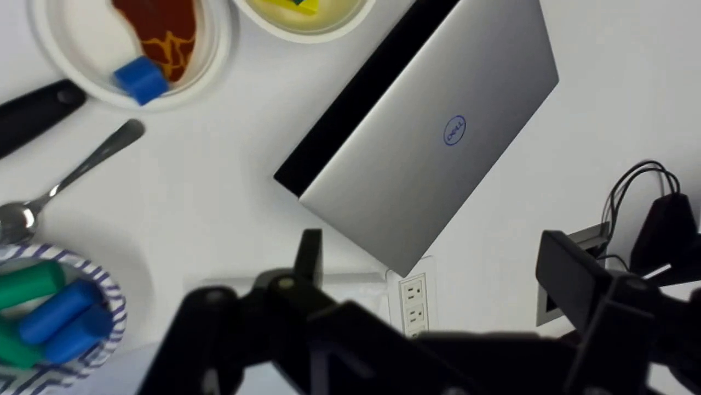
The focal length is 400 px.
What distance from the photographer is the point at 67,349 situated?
348 mm

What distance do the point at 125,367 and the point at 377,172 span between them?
34.9 cm

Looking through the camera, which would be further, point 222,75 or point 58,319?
point 222,75

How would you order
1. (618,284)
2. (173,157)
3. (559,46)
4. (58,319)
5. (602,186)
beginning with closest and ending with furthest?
(618,284) → (58,319) → (173,157) → (559,46) → (602,186)

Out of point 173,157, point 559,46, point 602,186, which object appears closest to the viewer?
point 173,157

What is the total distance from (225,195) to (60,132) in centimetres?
15.6

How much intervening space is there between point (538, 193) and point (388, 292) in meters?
0.292

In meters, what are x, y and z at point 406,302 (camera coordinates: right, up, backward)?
(0.076, -0.153, -0.591)

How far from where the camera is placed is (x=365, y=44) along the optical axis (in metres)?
0.462

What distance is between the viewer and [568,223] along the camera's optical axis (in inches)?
27.08

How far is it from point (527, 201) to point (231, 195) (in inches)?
17.78

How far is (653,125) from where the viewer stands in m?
0.701

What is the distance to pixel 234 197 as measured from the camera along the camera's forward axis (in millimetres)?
446

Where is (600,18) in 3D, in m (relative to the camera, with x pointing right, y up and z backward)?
(0.358, 0.262, -0.585)

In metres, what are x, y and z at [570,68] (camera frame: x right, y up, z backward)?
(0.319, 0.191, -0.592)

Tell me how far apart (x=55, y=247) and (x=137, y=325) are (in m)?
0.134

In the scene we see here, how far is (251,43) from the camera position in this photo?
0.415 metres

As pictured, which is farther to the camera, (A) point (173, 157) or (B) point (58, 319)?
(A) point (173, 157)

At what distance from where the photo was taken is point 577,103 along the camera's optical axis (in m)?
0.617

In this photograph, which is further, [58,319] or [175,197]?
[175,197]

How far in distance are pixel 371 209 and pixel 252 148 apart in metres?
0.148

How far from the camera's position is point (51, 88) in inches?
12.77

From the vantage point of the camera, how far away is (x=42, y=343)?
0.353 m
